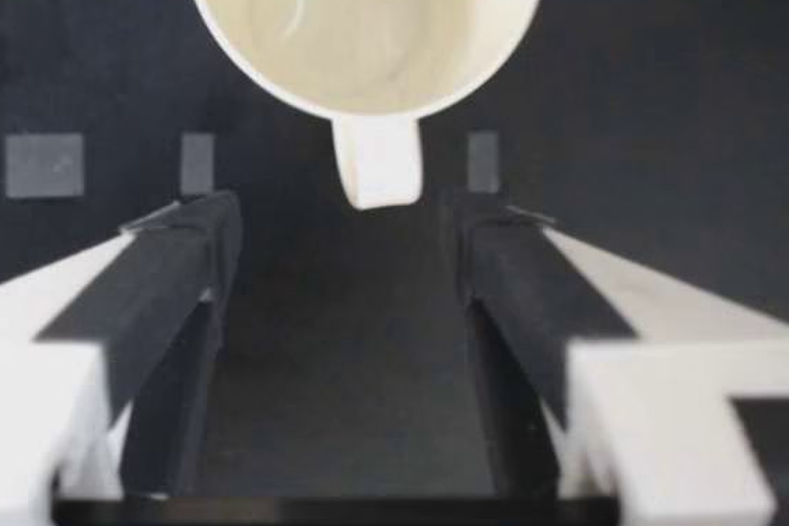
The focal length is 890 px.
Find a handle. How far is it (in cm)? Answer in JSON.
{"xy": [377, 148], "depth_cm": 21.3}
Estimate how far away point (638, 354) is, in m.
0.07
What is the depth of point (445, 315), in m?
0.29
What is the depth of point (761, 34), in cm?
29.1
